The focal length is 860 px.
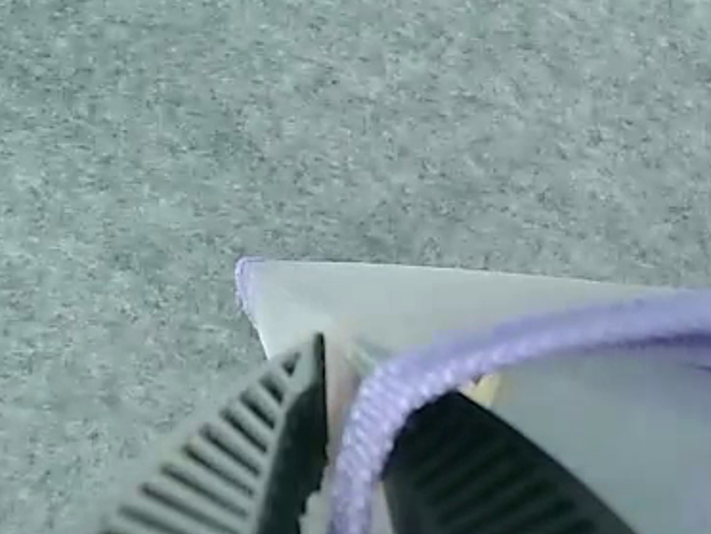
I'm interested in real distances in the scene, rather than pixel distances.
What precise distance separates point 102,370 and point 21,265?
46 mm

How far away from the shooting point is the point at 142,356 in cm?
29.5

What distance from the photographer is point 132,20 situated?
340 mm

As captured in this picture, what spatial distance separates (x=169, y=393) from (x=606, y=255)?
0.172m

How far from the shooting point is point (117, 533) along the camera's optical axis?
3.64 inches

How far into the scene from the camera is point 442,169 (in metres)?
0.337

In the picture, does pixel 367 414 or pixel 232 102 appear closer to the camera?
pixel 367 414

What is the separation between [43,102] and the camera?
323 mm

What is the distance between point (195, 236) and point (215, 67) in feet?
0.236

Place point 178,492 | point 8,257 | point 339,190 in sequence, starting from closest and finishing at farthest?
1. point 178,492
2. point 8,257
3. point 339,190

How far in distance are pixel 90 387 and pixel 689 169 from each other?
24.9 cm

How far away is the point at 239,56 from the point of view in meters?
0.342

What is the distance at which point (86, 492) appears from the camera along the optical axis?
27.8 cm

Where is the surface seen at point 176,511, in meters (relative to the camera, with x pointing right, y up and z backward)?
(-0.019, -0.026, -0.096)

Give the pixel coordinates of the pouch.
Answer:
[650,433]

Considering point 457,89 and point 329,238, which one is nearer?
point 329,238

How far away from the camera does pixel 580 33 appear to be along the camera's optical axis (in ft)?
1.222

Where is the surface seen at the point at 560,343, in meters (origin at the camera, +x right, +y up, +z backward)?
(0.024, -0.009, -0.102)
